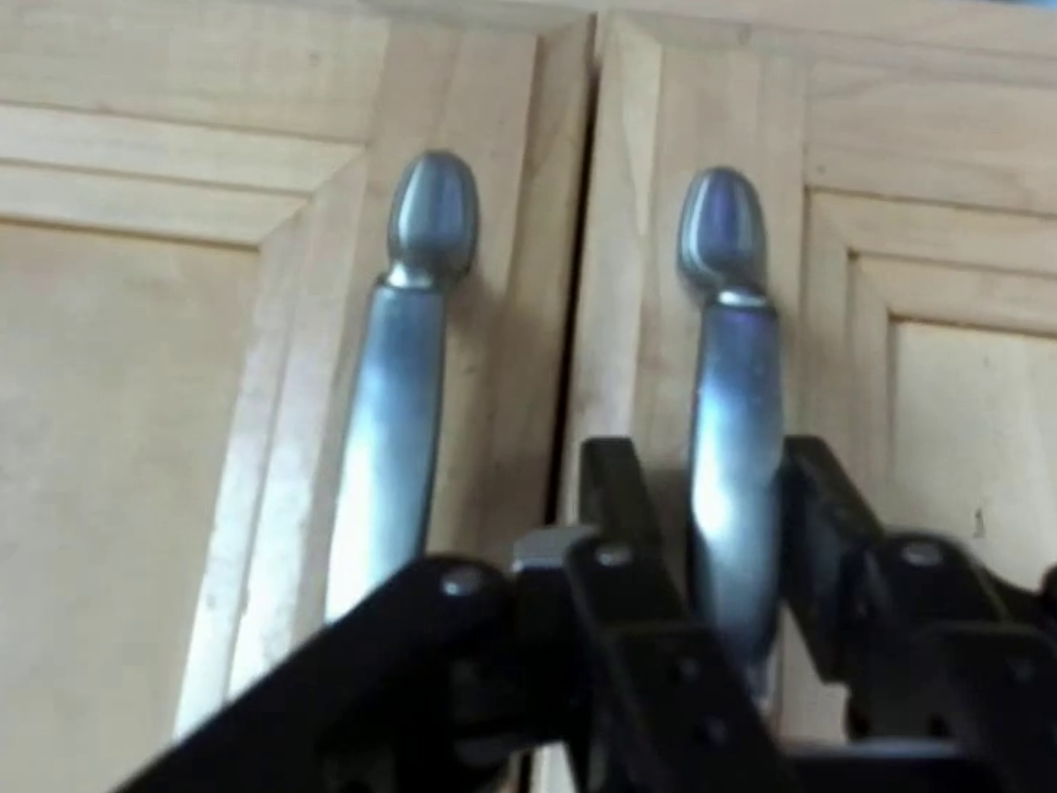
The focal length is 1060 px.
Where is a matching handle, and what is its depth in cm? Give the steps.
Pixel: (391, 442)
Edge pixels: (356, 381), (441, 396)
Span in pixels = sqrt((441 - 356)^2 + (396 - 381)^2) = 86 px
Real span ≈ 1.3 cm
Distance = focal length * real span / span in pixels = 1060 * 1.3 / 86 = 16.0 cm
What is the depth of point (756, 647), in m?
0.151
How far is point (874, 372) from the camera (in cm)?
19.2
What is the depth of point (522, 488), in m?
0.180
